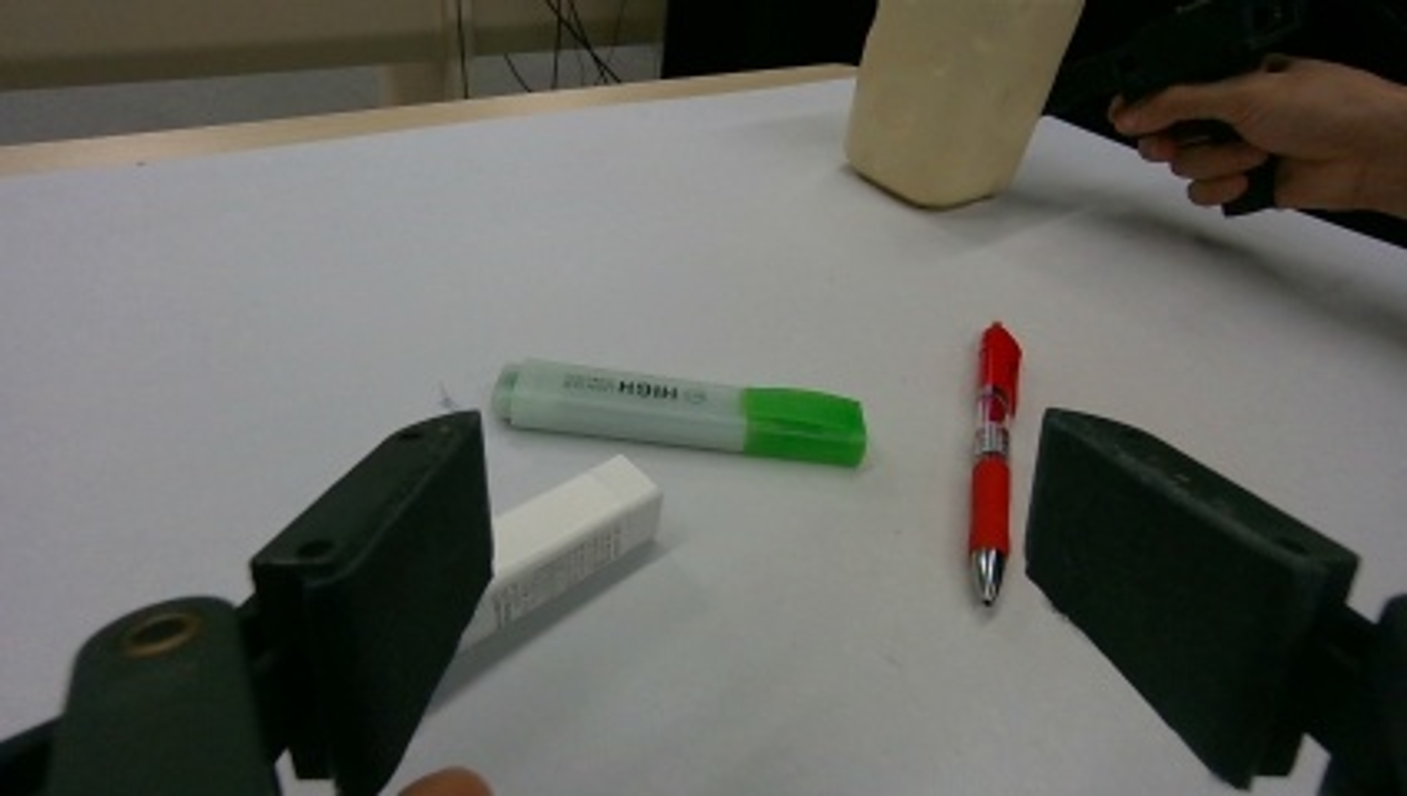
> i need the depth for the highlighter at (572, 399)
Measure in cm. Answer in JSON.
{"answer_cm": 23.0}
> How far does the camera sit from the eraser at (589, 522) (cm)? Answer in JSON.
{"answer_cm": 18.5}
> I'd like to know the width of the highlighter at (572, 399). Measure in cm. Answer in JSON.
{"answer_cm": 2.3}
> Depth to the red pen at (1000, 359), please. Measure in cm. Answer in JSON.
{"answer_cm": 28.1}
